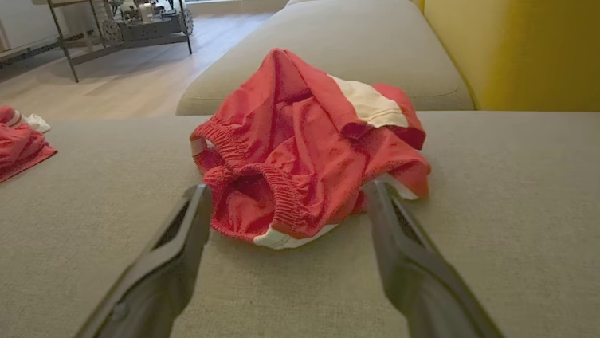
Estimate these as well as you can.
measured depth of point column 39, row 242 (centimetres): 31.7
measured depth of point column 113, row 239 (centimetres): 31.3
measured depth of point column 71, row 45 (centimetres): 299.3
